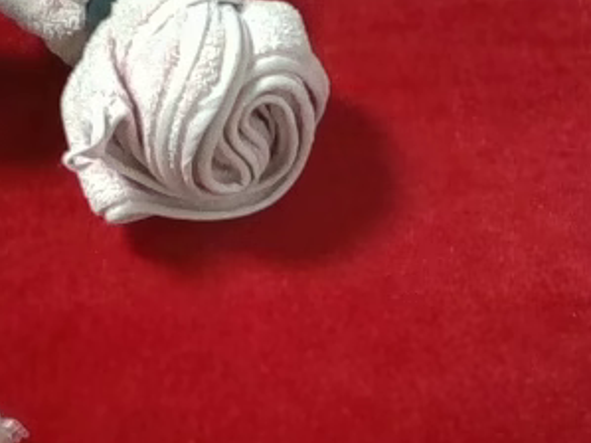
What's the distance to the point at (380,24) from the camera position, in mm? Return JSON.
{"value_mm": 554}
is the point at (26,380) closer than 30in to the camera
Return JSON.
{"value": true}
